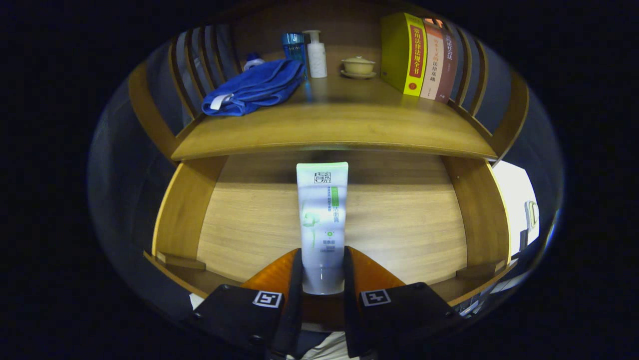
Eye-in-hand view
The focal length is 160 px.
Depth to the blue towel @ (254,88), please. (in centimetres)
Maybe 19.8 cm.
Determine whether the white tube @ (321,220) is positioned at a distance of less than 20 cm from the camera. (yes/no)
yes
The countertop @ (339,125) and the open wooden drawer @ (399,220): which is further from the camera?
That's the open wooden drawer.
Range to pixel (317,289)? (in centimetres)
10.8 cm or so.
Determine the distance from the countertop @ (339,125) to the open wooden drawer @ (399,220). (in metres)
I get 0.194 m.
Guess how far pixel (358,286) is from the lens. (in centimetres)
About 7.6 cm.
